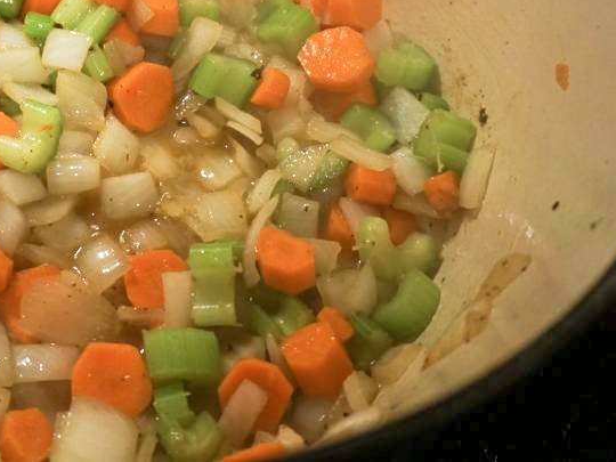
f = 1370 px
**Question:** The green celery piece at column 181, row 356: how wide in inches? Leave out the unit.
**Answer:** 0.5

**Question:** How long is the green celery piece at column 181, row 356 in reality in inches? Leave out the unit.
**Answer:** 0.7

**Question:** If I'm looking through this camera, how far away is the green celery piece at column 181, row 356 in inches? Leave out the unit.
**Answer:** 12.8

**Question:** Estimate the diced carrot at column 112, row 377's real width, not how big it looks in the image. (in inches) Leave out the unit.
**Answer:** 0.7

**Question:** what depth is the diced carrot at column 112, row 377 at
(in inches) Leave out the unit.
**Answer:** 12.7

